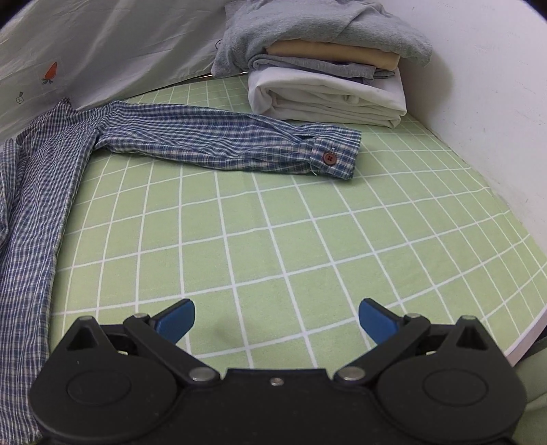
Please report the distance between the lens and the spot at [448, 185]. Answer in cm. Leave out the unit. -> 26.5
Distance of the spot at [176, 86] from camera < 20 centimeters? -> No
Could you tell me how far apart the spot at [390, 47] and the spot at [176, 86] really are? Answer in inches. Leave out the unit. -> 17.6
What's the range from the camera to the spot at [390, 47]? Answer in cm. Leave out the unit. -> 24.2
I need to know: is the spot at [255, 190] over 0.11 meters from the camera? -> Yes
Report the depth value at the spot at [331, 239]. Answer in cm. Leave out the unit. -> 20.6
